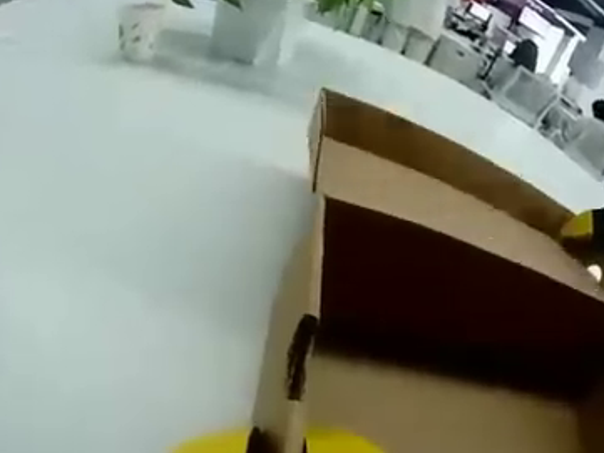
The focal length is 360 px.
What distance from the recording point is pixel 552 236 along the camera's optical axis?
29.9 centimetres

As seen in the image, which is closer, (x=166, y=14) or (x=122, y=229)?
(x=122, y=229)

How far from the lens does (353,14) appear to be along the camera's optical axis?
104.45 inches

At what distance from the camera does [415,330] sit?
0.639ft

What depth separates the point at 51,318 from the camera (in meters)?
0.157

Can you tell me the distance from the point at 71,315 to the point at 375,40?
10.112 ft

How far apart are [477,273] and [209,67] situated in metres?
0.448

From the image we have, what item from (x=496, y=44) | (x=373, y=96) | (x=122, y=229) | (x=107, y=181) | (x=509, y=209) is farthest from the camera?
(x=496, y=44)

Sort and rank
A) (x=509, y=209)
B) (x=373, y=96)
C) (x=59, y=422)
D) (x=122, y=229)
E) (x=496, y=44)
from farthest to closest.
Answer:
1. (x=496, y=44)
2. (x=373, y=96)
3. (x=509, y=209)
4. (x=122, y=229)
5. (x=59, y=422)

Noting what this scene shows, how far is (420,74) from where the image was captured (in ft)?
2.748

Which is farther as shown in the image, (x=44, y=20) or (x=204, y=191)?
(x=44, y=20)

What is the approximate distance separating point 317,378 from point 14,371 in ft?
0.541

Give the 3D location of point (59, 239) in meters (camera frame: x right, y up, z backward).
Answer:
(-0.160, -0.004, -0.195)

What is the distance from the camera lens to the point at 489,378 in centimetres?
20.1

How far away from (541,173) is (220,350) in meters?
0.740

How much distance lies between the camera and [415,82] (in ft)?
2.411

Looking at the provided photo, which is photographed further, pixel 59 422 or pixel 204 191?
pixel 204 191

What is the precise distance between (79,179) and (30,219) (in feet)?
0.177

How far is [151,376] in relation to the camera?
0.156 meters

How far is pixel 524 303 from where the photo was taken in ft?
0.574

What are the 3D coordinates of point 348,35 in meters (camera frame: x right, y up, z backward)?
(0.148, 0.570, -0.943)

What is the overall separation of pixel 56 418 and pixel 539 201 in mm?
402

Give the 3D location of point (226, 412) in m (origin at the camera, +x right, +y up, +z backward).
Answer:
(-0.036, -0.091, -0.155)
